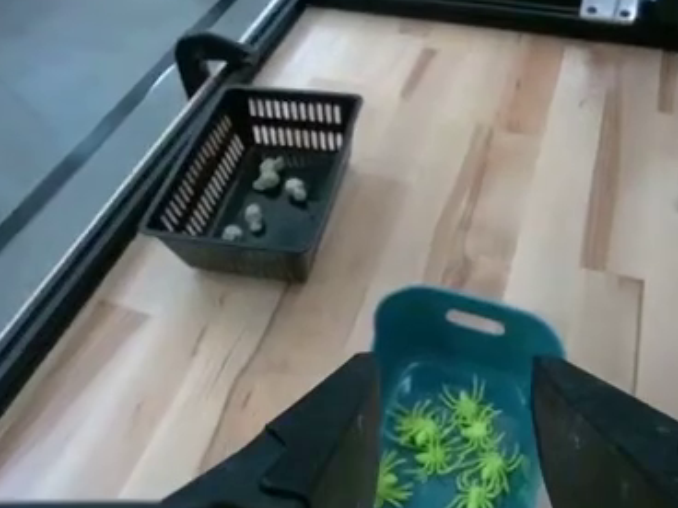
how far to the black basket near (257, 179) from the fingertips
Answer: Distance from the fingertips to the black basket near (257, 179): 38.9 centimetres.
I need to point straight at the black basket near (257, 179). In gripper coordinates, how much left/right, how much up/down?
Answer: In the end effector's frame, pointing the fingers straight at the black basket near (257, 179) calls for a shift of 12.6 centimetres to the left and 3.3 centimetres down.
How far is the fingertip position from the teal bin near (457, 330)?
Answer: The gap from the gripper tips to the teal bin near (457, 330) is around 23.2 centimetres.
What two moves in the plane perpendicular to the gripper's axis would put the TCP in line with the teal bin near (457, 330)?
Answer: Aligning the claw with the teal bin near (457, 330) in the tool frame takes 2.0 centimetres to the right and 9.0 centimetres down.
